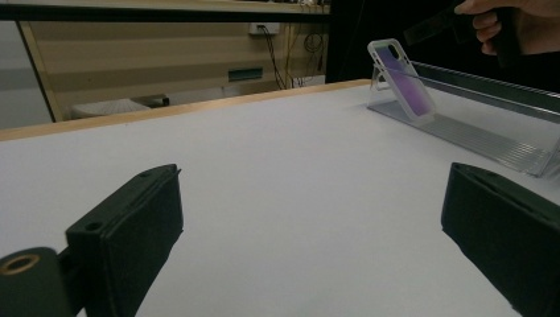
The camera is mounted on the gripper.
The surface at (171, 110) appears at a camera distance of 48 cm.
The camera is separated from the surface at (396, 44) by 50 cm.
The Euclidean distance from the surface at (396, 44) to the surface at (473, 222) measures 49 cm.
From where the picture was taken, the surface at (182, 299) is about 17 cm away.
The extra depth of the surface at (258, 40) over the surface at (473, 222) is 146 cm.
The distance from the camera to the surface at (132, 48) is 123 cm.
